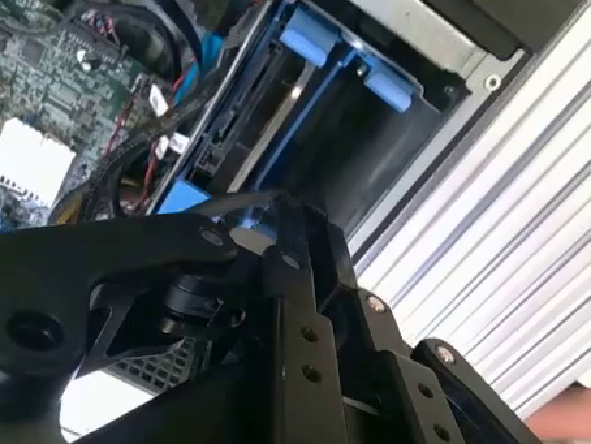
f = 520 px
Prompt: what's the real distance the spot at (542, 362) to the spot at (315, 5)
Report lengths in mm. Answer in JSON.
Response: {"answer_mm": 360}

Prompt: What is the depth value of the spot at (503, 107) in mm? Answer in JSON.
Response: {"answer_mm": 324}

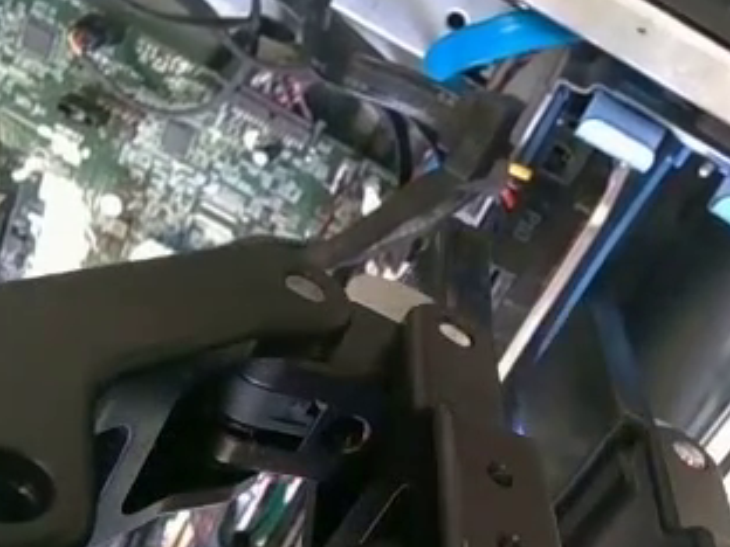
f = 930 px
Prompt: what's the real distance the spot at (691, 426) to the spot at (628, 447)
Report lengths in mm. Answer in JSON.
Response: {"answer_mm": 107}

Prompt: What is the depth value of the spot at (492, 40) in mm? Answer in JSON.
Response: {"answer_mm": 176}

